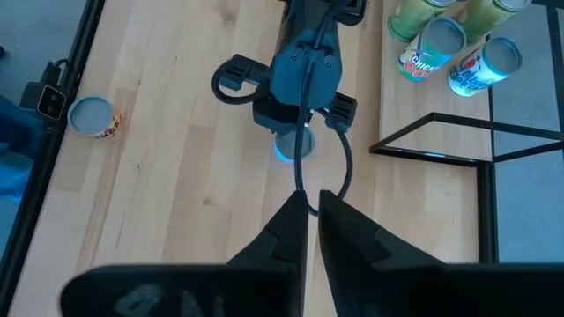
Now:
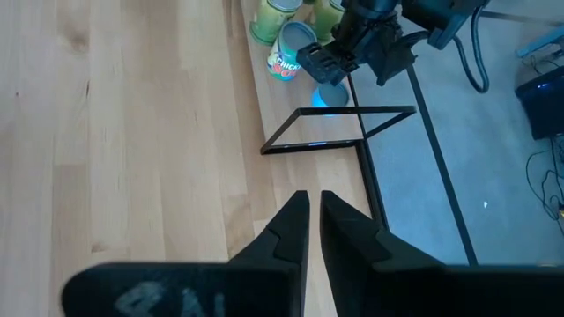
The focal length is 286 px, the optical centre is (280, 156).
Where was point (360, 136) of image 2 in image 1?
[488, 158]
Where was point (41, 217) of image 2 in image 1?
[173, 163]
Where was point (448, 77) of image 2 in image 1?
out of view
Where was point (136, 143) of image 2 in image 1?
hidden
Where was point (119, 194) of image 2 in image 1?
[234, 159]
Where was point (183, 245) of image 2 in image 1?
hidden
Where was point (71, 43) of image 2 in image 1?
[223, 19]
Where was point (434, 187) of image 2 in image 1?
[560, 241]
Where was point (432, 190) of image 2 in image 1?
[556, 243]
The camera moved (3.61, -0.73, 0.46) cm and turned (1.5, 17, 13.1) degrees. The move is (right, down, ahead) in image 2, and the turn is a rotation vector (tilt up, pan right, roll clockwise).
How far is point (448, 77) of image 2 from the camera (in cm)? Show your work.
Same point in image 1: out of view, so can't triangulate
Estimated depth ≈ 209.9 cm
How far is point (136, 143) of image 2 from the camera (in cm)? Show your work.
Same point in image 1: hidden, so can't triangulate
Estimated depth ≈ 45.9 cm
